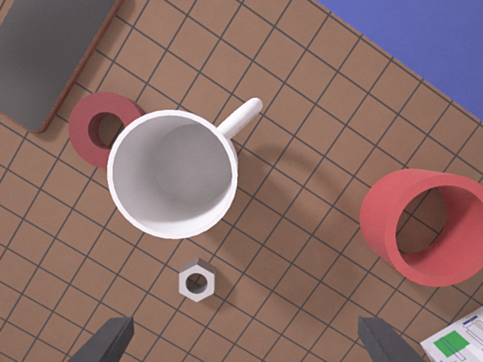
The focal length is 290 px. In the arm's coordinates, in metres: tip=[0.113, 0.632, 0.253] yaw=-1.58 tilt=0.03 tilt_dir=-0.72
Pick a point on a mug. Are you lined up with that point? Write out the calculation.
Mug: pixel (176, 170)
Where the gripper would land: (241, 210)
Offset right in the image: about -0.058 m
Offset up in the image: about 0.039 m
Image right, in the arm's axes = (cos(yaw), sin(yaw)) = (cos(-1.58), sin(-1.58)) = (-0.009, -1.000)
Image up, in the arm's axes = (-sin(yaw), cos(yaw)) = (1.000, -0.009)
Move = offset right * image right + offset up * image up = -0.058 * (-0.009, -1.000) + 0.039 * (1.000, -0.009) = (0.040, 0.058) m
Target = tip + move = (0.113, 0.632) + (0.040, 0.058) = (0.153, 0.690) m
Length of the move = sqrt(0.040^2 + 0.058^2) = 0.070 m
Lined up (within 0.02 m)? 0.070 >= 0.02, so no
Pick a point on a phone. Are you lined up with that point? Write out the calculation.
Phone: pixel (47, 54)
Where the gripper would land: (241, 210)
Offset right in the image: about -0.165 m
Offset up in the image: about 0.141 m
Image right, in the arm's axes = (cos(yaw), sin(yaw)) = (cos(-1.58), sin(-1.58)) = (-0.009, -1.000)
Image up, in the arm's axes = (-sin(yaw), cos(yaw)) = (1.000, -0.009)
Move = offset right * image right + offset up * image up = -0.165 * (-0.009, -1.000) + 0.141 * (1.000, -0.009) = (0.142, 0.164) m
Target = tip + move = (0.113, 0.632) + (0.142, 0.164) = (0.255, 0.796) m
Length of the move = sqrt(0.142^2 + 0.164^2) = 0.217 m
Lined up (within 0.02 m)? 0.217 >= 0.02, so no
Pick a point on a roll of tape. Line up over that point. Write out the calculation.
Roll of tape: pixel (91, 121)
Where the gripper would land: (241, 210)
Offset right in the image: about -0.128 m
Offset up in the image: about 0.084 m
Image right, in the arm's axes = (cos(yaw), sin(yaw)) = (cos(-1.58), sin(-1.58)) = (-0.009, -1.000)
Image up, in the arm's axes = (-sin(yaw), cos(yaw)) = (1.000, -0.009)
Move = offset right * image right + offset up * image up = -0.128 * (-0.009, -1.000) + 0.084 * (1.000, -0.009) = (0.085, 0.127) m
Target = tip + move = (0.113, 0.632) + (0.085, 0.127) = (0.198, 0.759) m
Length of the move = sqrt(0.085^2 + 0.127^2) = 0.153 m
Lined up before moving (within 0.02 m)? 0.153 >= 0.02, so no
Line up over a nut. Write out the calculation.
Nut: pixel (194, 288)
Where the gripper would land: (241, 210)
Offset right in the image: about -0.045 m
Offset up in the image: about -0.074 m
Image right, in the arm's axes = (cos(yaw), sin(yaw)) = (cos(-1.58), sin(-1.58)) = (-0.009, -1.000)
Image up, in the arm's axes = (-sin(yaw), cos(yaw)) = (1.000, -0.009)
Move = offset right * image right + offset up * image up = -0.045 * (-0.009, -1.000) + (-0.074) * (1.000, -0.009) = (-0.074, 0.046) m
Target = tip + move = (0.113, 0.632) + (-0.074, 0.046) = (0.039, 0.678) m
Length of the move = sqrt((-0.074)^2 + 0.046^2) = 0.087 m
Lined up before moving (within 0.02 m)? 0.087 >= 0.02, so no
